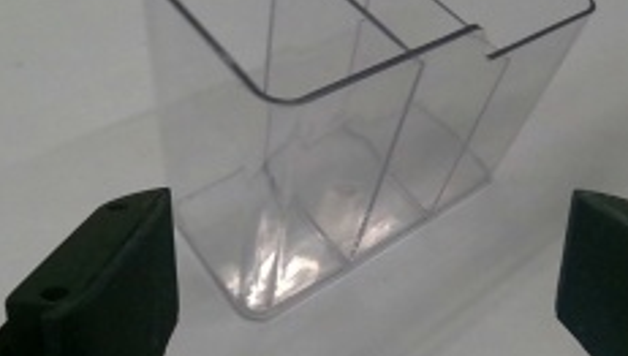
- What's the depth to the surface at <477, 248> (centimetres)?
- 23.0 cm
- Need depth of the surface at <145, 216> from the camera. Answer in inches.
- 3.7 in
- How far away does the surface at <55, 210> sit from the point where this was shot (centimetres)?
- 21.7 cm
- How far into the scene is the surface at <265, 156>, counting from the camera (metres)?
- 0.135 m
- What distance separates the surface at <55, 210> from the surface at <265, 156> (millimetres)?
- 118 mm
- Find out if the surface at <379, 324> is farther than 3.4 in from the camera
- yes
